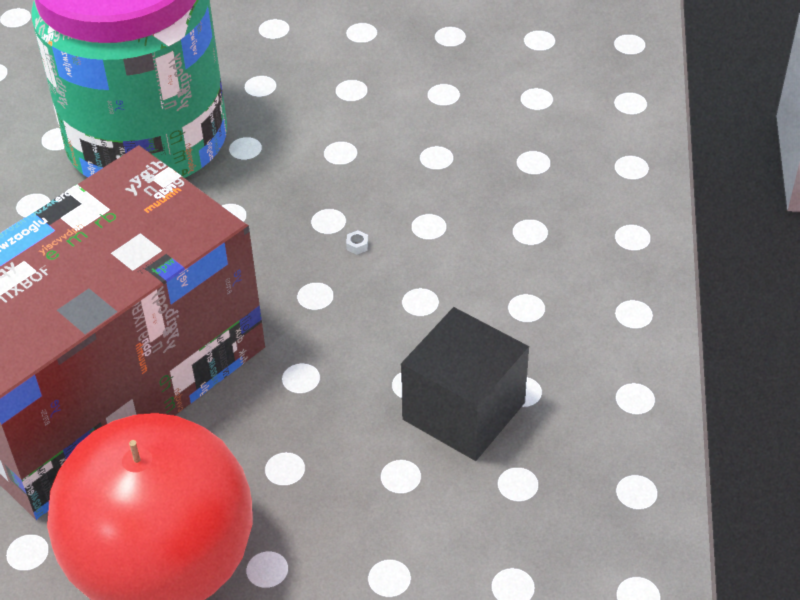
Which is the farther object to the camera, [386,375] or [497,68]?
[497,68]

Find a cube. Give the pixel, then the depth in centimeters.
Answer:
(464, 383), 58.6 centimeters

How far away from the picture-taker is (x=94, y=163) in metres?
0.704

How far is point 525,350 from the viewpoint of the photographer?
1.959 feet

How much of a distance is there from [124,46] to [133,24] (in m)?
0.013

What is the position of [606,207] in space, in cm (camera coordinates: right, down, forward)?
(9.8, -4.4, 70.3)

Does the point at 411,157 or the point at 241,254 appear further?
the point at 411,157

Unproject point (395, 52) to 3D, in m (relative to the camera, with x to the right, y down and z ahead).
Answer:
(-0.002, -0.131, 0.784)

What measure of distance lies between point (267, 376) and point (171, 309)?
0.071m

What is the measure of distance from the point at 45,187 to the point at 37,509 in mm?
193

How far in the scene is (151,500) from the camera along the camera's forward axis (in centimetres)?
51.7

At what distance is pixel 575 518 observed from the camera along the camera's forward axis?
587 millimetres

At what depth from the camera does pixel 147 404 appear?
60.5 cm

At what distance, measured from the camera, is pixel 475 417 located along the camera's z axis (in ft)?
1.920

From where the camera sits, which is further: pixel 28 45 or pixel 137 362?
pixel 28 45

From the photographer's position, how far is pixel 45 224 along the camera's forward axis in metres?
0.593

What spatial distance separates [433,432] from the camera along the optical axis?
613mm

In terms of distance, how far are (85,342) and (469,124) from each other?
26.5 cm
